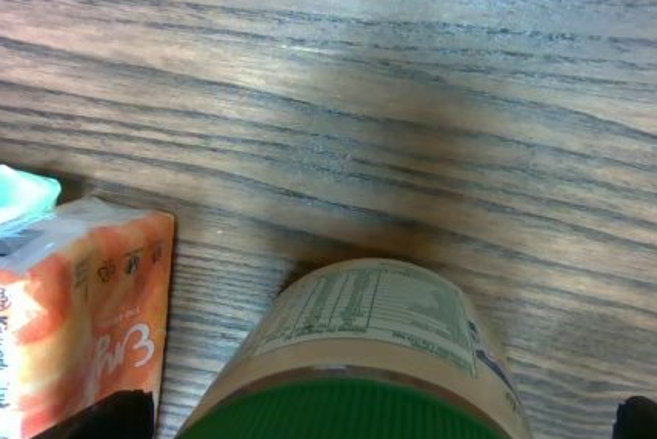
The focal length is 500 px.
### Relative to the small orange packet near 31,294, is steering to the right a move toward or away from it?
away from

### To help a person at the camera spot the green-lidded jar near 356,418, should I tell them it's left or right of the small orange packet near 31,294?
right

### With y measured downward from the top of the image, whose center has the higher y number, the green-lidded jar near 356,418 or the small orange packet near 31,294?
the green-lidded jar

